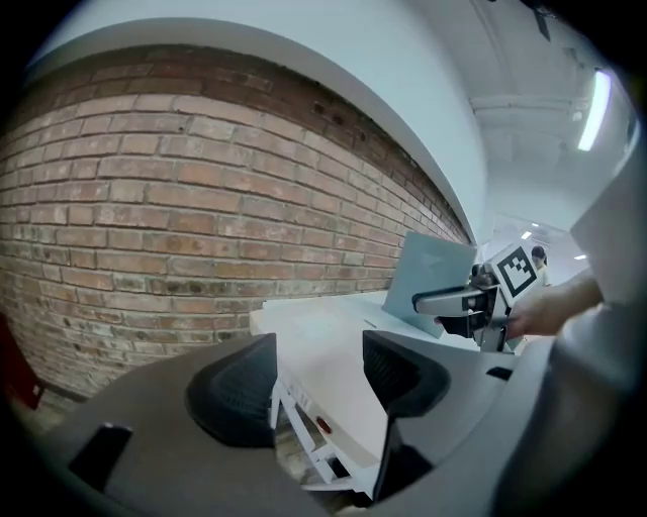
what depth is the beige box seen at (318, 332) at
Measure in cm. Roughly 30.3 centimeters from the viewpoint.
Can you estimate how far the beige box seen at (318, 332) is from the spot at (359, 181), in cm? ~51.0 centimeters
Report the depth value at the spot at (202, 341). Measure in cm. The camera is 38.7 centimeters from the spot at (202, 341).
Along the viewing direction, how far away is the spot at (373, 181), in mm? Depth: 545 millimeters.
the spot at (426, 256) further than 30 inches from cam no
